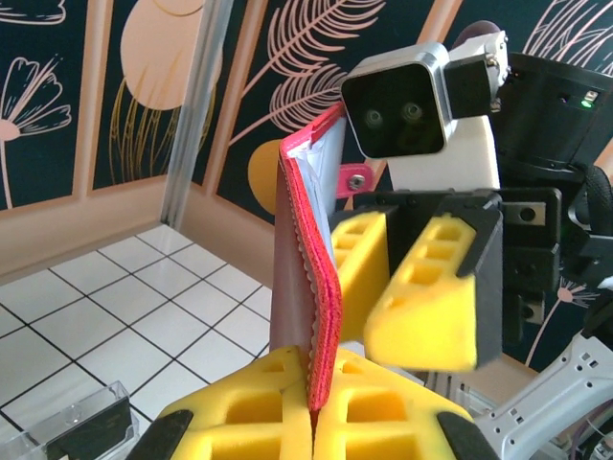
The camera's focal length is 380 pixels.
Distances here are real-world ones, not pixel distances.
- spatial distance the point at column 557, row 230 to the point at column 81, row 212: 800 millimeters.
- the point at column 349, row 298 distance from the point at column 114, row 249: 767 millimeters.
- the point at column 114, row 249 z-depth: 788 millimeters.
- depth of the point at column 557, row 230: 159 millimeters.
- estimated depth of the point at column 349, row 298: 142 millimeters.
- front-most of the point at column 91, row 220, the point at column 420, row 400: The point at column 420, row 400.
